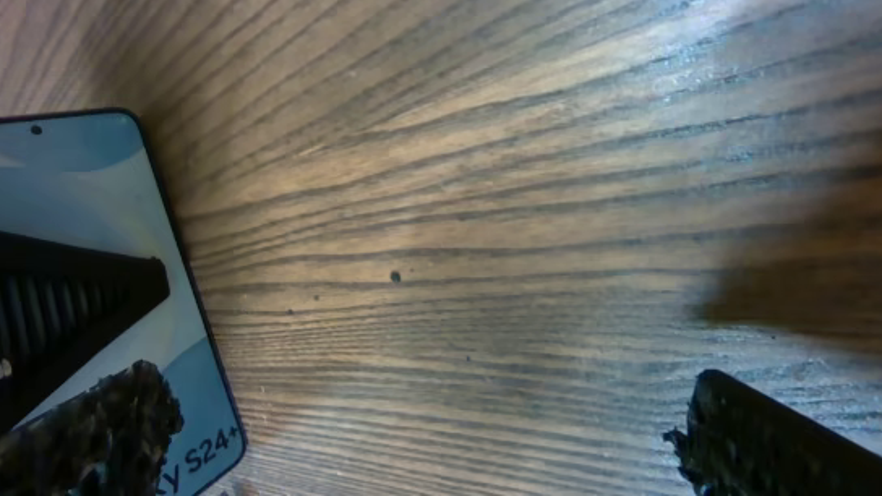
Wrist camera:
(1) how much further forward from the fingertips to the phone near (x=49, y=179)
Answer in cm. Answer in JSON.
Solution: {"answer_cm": 9.5}
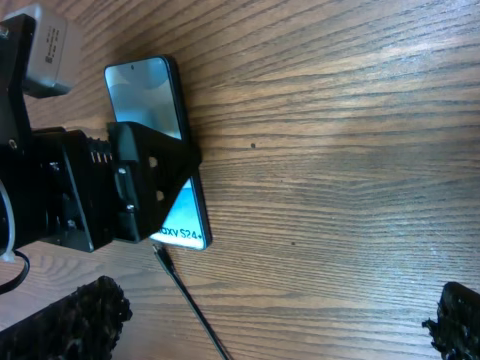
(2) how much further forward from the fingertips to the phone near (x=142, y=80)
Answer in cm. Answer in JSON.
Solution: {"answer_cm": 18.0}
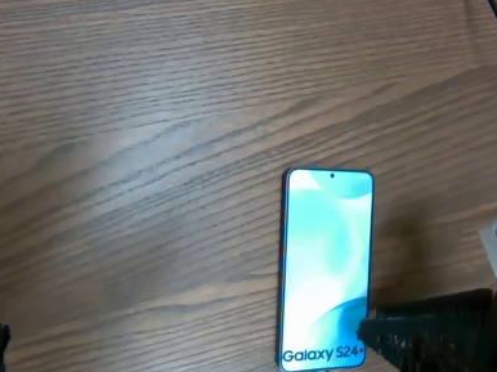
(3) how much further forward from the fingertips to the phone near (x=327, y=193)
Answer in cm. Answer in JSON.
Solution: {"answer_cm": 22.2}
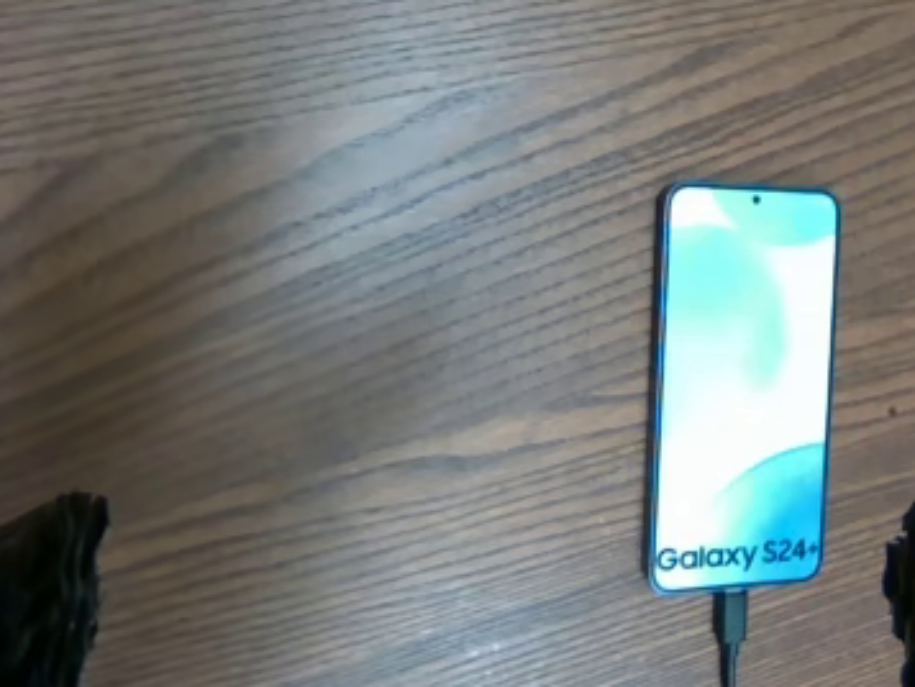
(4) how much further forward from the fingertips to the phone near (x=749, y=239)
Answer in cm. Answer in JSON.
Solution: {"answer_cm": 22.1}
